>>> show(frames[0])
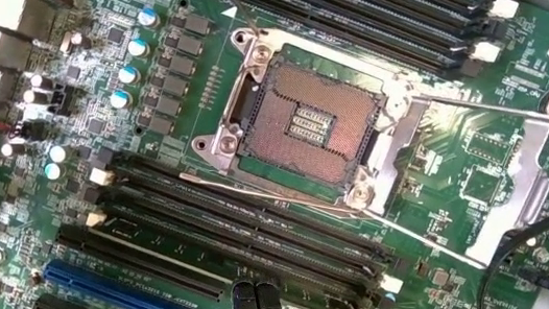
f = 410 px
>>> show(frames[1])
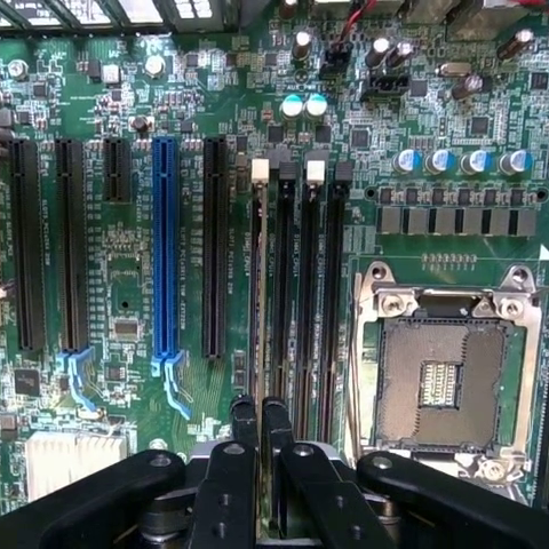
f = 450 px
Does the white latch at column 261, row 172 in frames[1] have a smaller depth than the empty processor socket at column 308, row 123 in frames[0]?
Yes.
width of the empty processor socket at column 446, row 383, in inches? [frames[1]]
1.9
